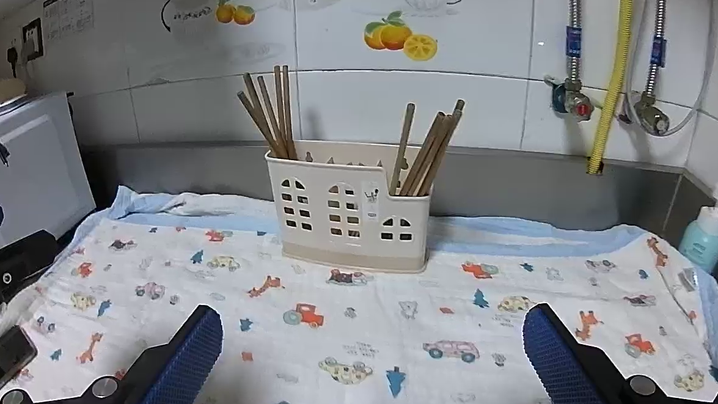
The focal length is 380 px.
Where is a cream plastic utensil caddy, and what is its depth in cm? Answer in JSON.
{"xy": [338, 213], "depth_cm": 43.9}
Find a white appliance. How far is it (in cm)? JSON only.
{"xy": [57, 191], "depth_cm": 49.4}
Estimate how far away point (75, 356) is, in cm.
30.9
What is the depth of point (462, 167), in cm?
52.4
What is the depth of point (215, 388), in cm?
30.7
